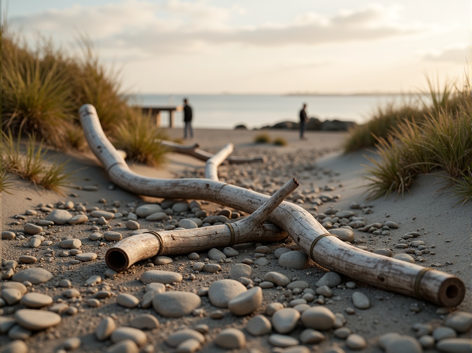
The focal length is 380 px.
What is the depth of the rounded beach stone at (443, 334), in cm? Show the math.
Edge pixels: (432, 335), (455, 330)
Actual size ≈ 14.6 cm
Size in the image = √((455 - 432)² + (335 - 330)²) = 24 px
Depth = focal length × actual size / size in the image = 380 × 14.6 / 24 = 231.2 cm
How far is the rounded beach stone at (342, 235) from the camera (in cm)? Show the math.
Edge pixels: (328, 231), (354, 234)
Actual size ≈ 27.7 cm
Size in the image = √((354 - 328)² + (234 - 231)²) = 26 px
Depth = focal length × actual size / size in the image = 380 × 27.7 / 26 = 404.8 cm
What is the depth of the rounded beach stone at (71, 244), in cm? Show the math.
Edge pixels: (59, 243), (81, 243)
Actual size ≈ 23.0 cm
Size in the image = 81 - 59 = 22 px
Depth = focal length × actual size / size in the image = 380 × 23.0 / 22 = 397.3 cm
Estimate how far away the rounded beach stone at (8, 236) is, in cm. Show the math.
Edge pixels: (1, 234), (15, 236)
Actual size ≈ 15.0 cm
Size in the image = √((15 - 1)² + (236 - 234)²) = 14 px
Depth = focal length × actual size / size in the image = 380 × 15.0 / 14 = 407.1 cm
